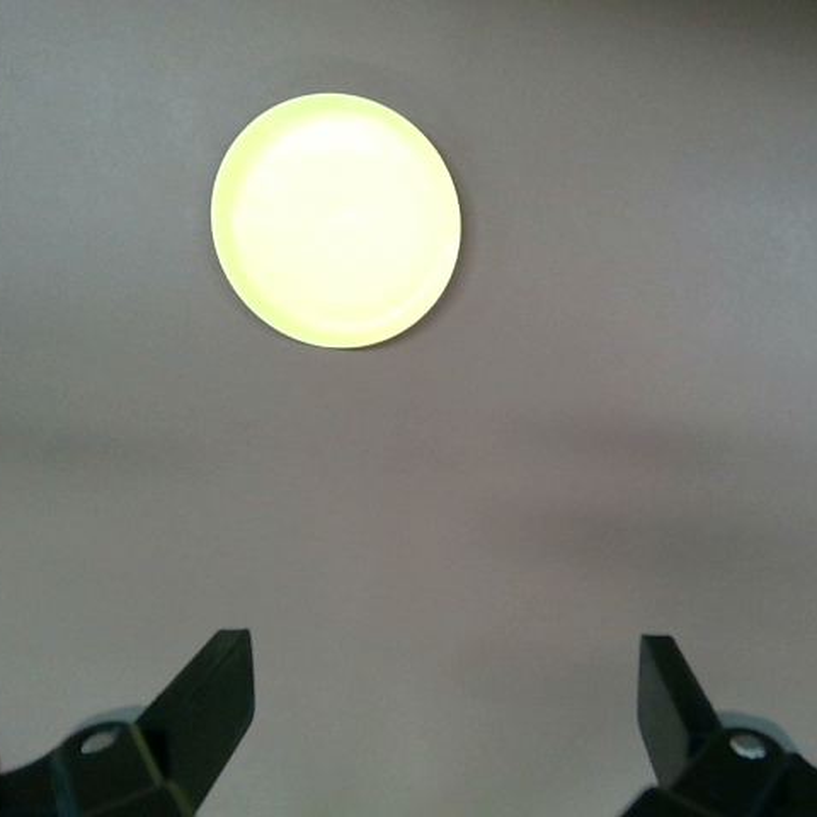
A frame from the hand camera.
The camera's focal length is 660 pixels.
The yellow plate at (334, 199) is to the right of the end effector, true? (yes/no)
no

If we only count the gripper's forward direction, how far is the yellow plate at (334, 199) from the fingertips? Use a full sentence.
The along-axis distance from the fingertips to the yellow plate at (334, 199) works out to 14.3 in.

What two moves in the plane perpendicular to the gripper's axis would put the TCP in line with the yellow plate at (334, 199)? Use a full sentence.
To line the gripper up with the yellow plate at (334, 199) in its own frame, it should move 4.3 in to the left and 7.1 in up.

